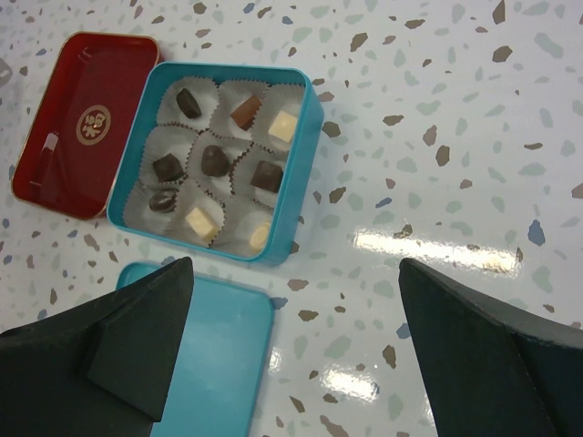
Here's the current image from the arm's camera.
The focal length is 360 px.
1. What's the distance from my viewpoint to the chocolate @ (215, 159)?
37.8cm
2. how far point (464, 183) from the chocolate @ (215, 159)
24.6cm
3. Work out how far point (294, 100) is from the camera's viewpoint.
36.7cm
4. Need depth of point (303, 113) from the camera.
32.4cm
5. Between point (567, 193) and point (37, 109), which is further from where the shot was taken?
Point (37, 109)
